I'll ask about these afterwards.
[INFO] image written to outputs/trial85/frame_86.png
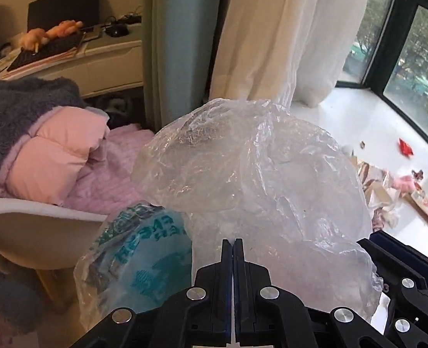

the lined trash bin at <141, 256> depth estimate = 10.7 inches.
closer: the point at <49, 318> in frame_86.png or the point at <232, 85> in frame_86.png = The point at <232, 85> in frame_86.png.
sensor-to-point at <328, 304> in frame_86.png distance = 3.7 inches.
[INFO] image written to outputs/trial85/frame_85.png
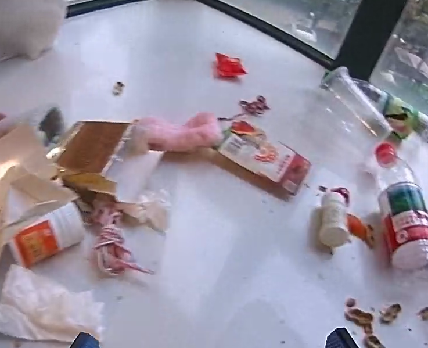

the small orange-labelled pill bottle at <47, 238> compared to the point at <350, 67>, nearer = The small orange-labelled pill bottle at <47, 238>.
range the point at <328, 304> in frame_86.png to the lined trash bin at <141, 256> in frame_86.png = 9.1 inches.
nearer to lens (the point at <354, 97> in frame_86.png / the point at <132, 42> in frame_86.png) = The point at <132, 42> in frame_86.png.
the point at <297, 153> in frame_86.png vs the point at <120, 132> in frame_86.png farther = The point at <120, 132> in frame_86.png.
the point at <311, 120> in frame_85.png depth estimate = 21.8 inches.
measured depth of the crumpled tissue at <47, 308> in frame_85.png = 9.8 inches.
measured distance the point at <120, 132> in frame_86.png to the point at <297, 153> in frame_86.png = 18.9 inches.
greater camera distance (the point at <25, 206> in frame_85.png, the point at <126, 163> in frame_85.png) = The point at <126, 163> in frame_85.png.
